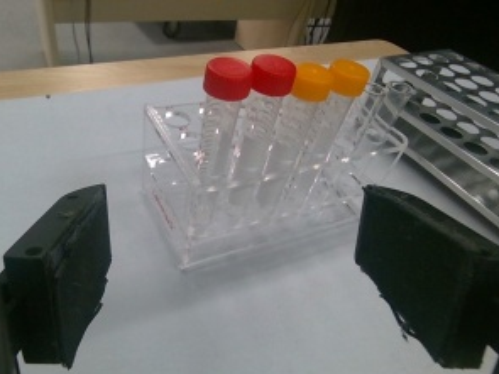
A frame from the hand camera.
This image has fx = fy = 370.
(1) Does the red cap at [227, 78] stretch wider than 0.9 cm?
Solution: Yes
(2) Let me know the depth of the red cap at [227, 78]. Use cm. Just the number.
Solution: 15.3
